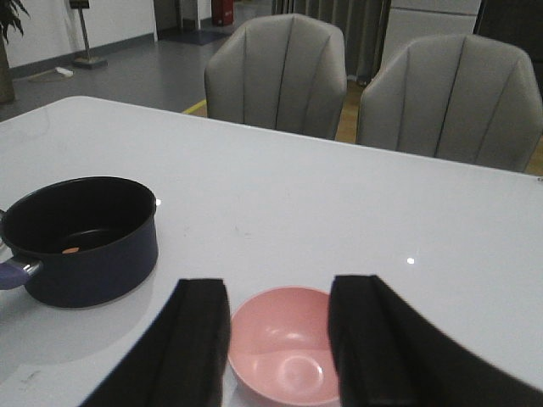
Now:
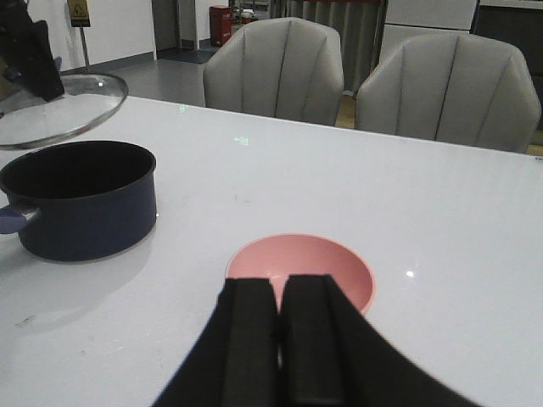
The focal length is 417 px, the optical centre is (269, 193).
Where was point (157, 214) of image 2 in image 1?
[158, 251]
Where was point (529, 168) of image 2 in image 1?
[530, 191]
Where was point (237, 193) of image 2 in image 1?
[237, 223]
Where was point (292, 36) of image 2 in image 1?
[294, 35]
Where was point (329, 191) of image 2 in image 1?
[329, 220]
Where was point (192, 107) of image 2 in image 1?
[191, 117]
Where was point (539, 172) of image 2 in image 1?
[539, 196]
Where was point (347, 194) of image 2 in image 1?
[347, 224]
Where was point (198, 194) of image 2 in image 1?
[199, 225]
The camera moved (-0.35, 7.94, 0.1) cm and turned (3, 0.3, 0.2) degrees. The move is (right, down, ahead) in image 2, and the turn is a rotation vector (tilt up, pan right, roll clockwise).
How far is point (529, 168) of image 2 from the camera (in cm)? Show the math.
Match in image 1: (530, 191)
Lens distortion: small
With the camera's turn undone = (530, 191) rotated by (-3, -0.3, -0.2) degrees = (527, 212)
Parallax in y = 212 - 168 = 44 px
Pixels from centre = 212 - 193 = 19 px
Depth = (focal length * move down - pixels from centre * move ahead) / parallax = (417 * 7.94 - 19 * 0.1) / 44 = (3310.98 - 1.9) / 44 = 3309.08 / 44 = 75.2 cm
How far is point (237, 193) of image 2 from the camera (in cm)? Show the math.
Match in image 1: (237, 223)
Lens distortion: small
With the camera's turn undone = (237, 223) rotated by (-3, -0.3, -0.2) degrees = (235, 245)
Parallax in y = 245 - 193 = 52 px
Pixels from centre = 245 - 193 = 52 px
Depth = (focal length * move down - pixels from centre * move ahead) / parallax = (417 * 7.94 - 52 * 0.1) / 52 = (3310.98 - 5.2) / 52 = 3305.78 / 52 = 63.6 cm
